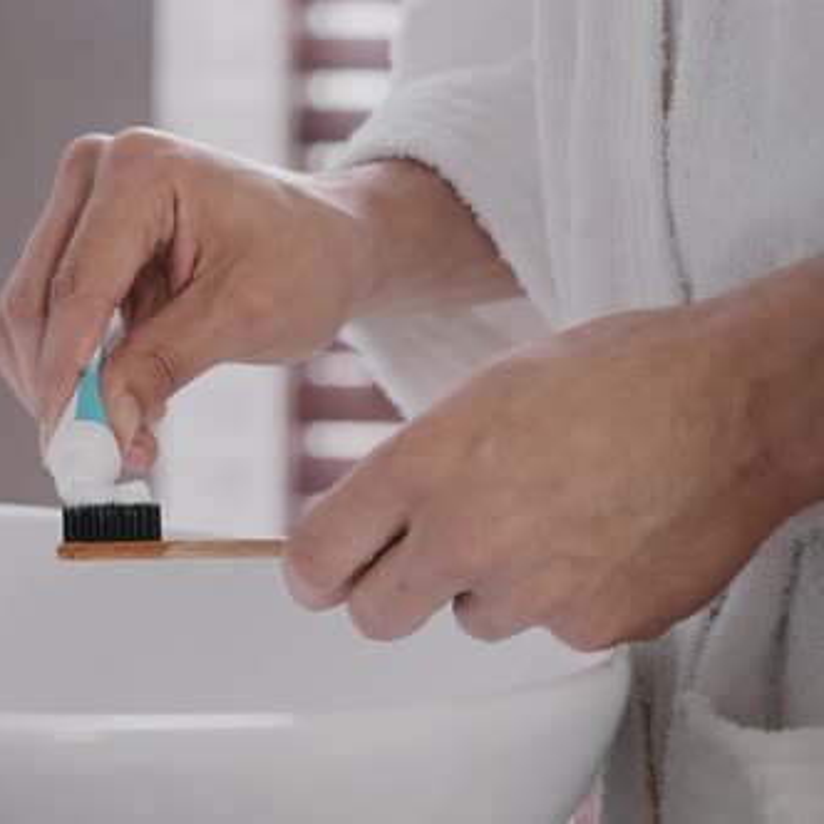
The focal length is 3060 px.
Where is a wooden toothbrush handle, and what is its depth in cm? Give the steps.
Pixel: (170, 549)
Edge pixels: (58, 552), (284, 549)
Size in pixels = √((284 - 58)² + (552 - 549)²) = 226 px
True size ≈ 6.7 cm
Depth = focal length × true size / size in pixels = 3060 × 6.7 / 226 = 90.7 cm
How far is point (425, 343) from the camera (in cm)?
122.8
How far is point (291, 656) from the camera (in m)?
1.070
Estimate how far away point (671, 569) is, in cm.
90.8
